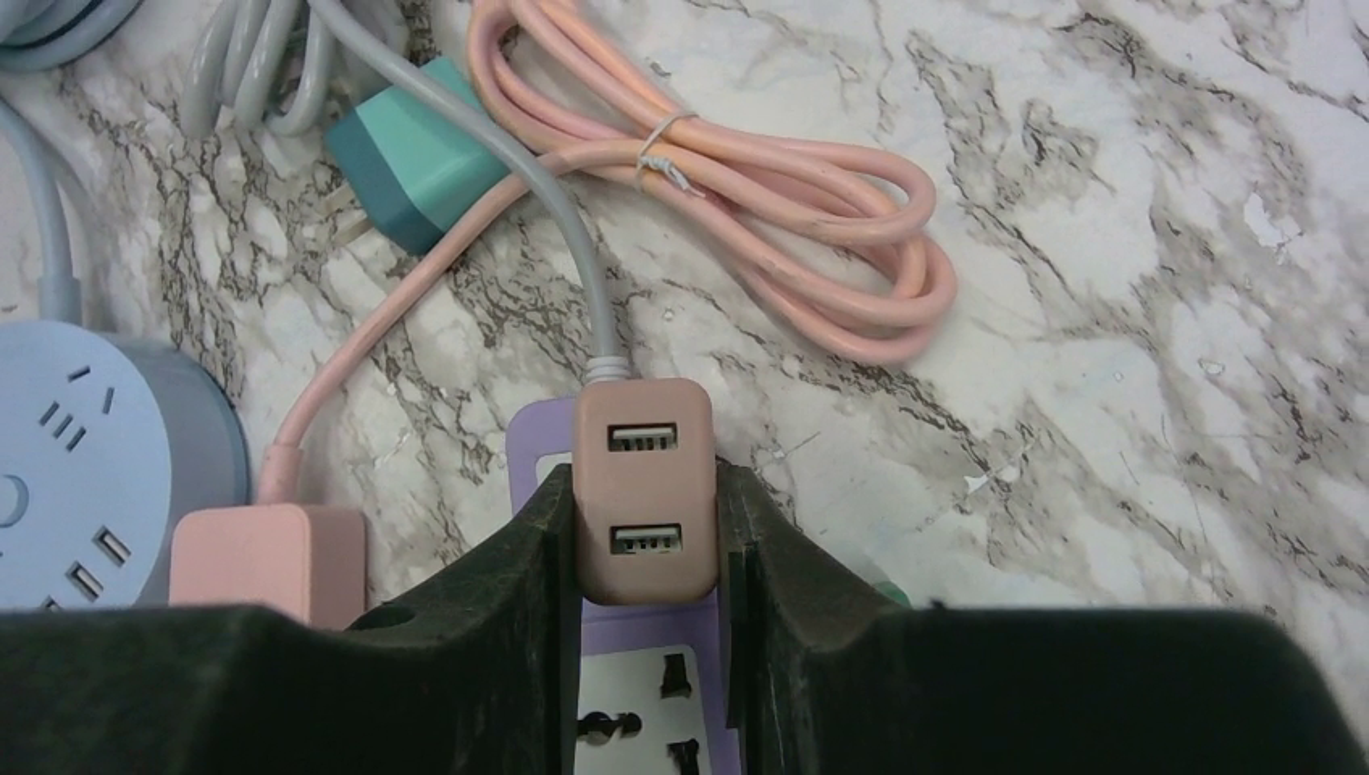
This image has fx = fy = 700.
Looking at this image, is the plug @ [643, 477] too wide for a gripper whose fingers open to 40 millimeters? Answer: no
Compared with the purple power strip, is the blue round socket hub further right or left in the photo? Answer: left
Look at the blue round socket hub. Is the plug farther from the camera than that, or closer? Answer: closer
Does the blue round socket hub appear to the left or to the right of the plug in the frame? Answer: left
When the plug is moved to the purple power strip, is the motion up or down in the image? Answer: down
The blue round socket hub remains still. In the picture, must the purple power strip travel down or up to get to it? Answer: up
